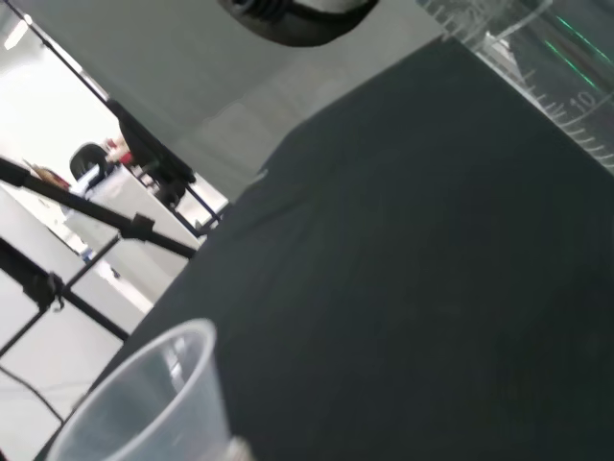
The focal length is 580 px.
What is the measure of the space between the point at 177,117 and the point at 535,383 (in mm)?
2186

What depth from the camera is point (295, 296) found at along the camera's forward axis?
0.486 meters

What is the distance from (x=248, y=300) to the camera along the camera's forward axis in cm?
54.8

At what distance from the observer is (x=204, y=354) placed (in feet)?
0.566

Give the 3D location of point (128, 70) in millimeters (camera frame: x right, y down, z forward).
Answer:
(-666, -592, 2169)

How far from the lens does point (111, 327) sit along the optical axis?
113.8 centimetres

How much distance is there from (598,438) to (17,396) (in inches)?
81.50

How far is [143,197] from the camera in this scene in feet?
8.997

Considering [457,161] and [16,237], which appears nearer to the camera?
[457,161]

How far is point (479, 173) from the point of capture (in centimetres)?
43.5

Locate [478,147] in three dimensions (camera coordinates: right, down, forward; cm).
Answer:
(13.4, -6.7, 46.9)

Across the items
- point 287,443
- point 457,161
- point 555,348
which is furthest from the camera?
point 457,161

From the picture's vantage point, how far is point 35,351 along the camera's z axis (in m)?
2.078

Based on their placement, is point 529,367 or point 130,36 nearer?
point 529,367

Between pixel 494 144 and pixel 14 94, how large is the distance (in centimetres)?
751.3

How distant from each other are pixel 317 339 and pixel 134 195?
246.5 centimetres

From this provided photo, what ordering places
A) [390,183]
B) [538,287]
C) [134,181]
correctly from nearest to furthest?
1. [538,287]
2. [390,183]
3. [134,181]

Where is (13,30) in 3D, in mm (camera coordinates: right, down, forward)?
(-3316, -2262, 6632)

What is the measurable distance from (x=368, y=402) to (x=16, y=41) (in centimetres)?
770.3

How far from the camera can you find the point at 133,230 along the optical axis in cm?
82.1

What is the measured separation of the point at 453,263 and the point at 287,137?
0.663m

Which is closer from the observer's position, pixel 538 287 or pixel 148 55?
pixel 538 287

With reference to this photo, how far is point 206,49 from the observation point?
199.1cm
